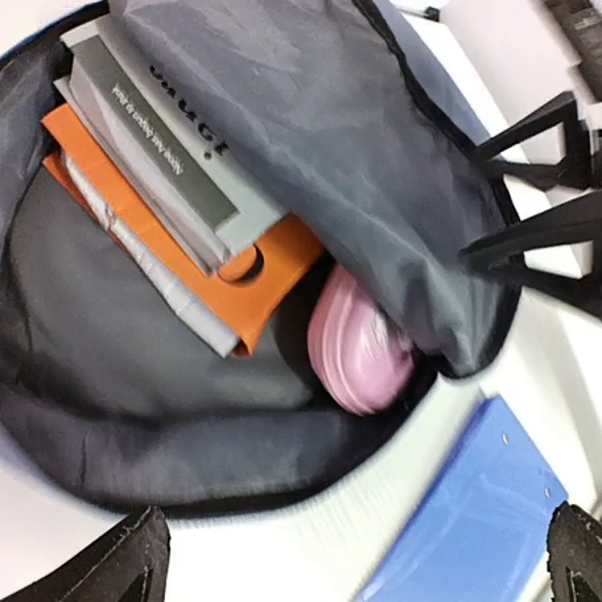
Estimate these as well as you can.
If a zoomed-in crop is centered on the black zipper near (53,31) and I want it on the orange book near (244,293) instead, which way do I slide the crop, left or right?
right
Suppose the black zipper near (53,31) stays put and the orange book near (244,293) gets nudged away from it. Seen from the camera, does the orange book near (244,293) slide right or left?
right
Sweeping a ruler's edge bottom-to-top across the picture, which object does it meet first, the black zipper near (53,31) or the orange book near (244,293)?
the orange book
